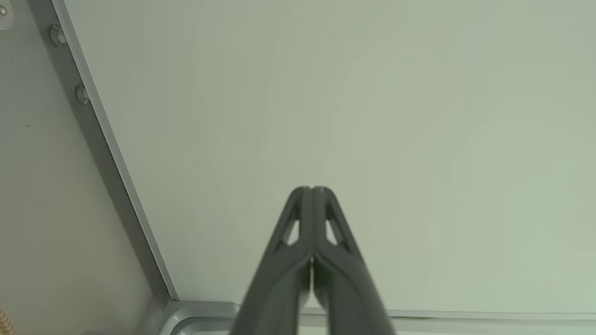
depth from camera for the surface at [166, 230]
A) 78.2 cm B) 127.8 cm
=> A) 78.2 cm
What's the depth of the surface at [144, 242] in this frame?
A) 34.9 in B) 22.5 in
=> A) 34.9 in
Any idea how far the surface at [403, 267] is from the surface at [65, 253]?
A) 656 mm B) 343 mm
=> A) 656 mm
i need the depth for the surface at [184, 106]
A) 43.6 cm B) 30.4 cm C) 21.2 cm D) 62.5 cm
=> D) 62.5 cm
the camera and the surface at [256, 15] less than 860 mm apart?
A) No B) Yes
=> B) Yes
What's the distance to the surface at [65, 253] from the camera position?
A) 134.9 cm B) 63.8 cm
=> B) 63.8 cm
